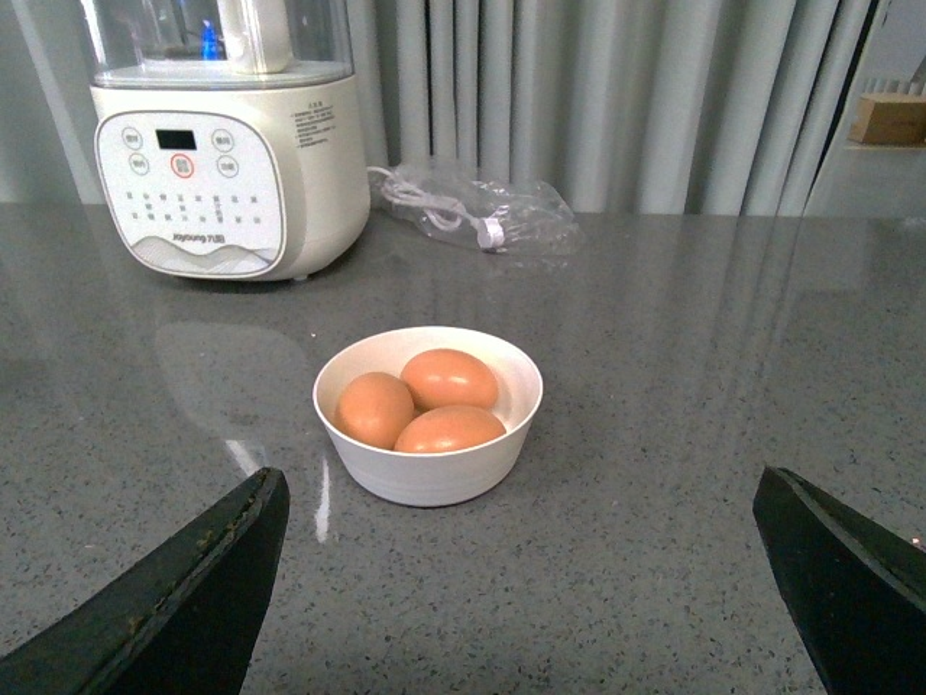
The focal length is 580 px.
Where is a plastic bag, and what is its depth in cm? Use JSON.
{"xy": [457, 209], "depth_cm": 62.9}
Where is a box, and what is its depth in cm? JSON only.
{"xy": [889, 119], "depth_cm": 68.0}
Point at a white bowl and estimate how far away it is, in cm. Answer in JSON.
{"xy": [455, 477], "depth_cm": 26.8}
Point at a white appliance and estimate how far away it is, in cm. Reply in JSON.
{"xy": [229, 136], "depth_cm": 42.2}
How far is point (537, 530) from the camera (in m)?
0.275
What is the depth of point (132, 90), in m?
0.412
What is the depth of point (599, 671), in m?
0.216
